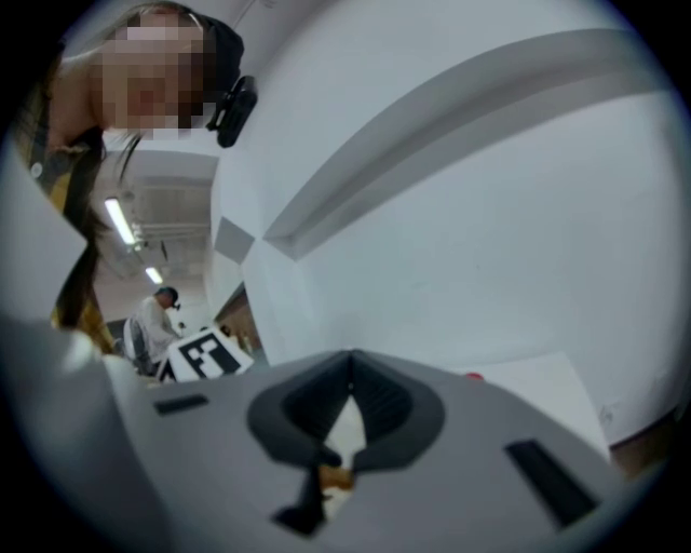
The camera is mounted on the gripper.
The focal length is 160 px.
Q: What's the distance to the spot at (466, 150) from the camera position?
A: ~308 mm
Q: Along the viewing direction, how far away is the spot at (214, 166)?
A: ~748 mm
Q: Now determine: the spot at (457, 230) or the spot at (333, 256), which is farther from the camera?
A: the spot at (333, 256)
Q: So how far is the spot at (466, 150) from the spot at (301, 153)?
A: ~498 mm
Q: camera to the spot at (319, 269) distance pls
A: ~724 mm
Q: Compute the depth of the spot at (301, 153) in camera coordinates.
A: ~467 mm
Q: What distance is the spot at (368, 268) from the camera at?
A: ~557 mm
